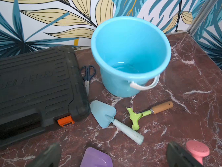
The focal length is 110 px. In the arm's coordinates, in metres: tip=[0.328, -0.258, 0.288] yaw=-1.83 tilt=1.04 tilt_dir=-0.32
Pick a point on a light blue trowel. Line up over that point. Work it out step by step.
Light blue trowel: at (105, 115)
Going straight down, the gripper lands at: (103, 155)
Offset right in the picture: about 0.003 m
Offset up in the picture: about 0.108 m
Picture right, in the arm's axes = (cos(yaw), sin(yaw)) = (cos(-1.83), sin(-1.83)) = (-0.256, -0.967)
Picture up, in the arm's axes = (-sin(yaw), cos(yaw)) = (0.967, -0.256)
Move = offset right * picture right + offset up * picture up = 0.003 * (-0.256, -0.967) + 0.108 * (0.967, -0.256) = (0.104, -0.031) m
Target = tip + move = (0.328, -0.258) + (0.104, -0.031) = (0.432, -0.289) m
Length of the move = sqrt(0.104^2 + (-0.031)^2) = 0.109 m
Lined up before moving (within 0.02 m)? 0.109 >= 0.02, so no
